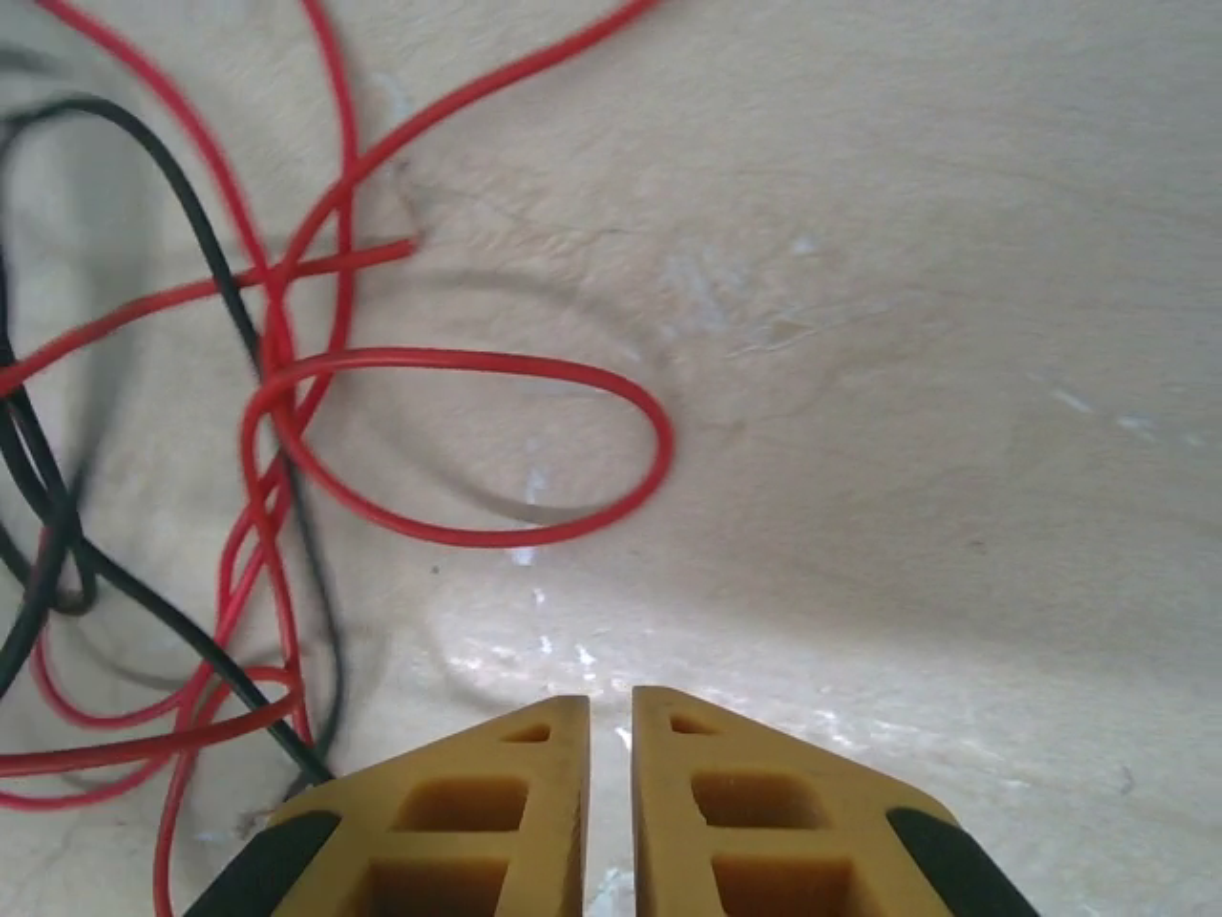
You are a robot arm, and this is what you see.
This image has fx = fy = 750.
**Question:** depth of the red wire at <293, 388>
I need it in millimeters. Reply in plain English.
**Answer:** The estimated depth of the red wire at <293, 388> from the camera is 141 millimeters.

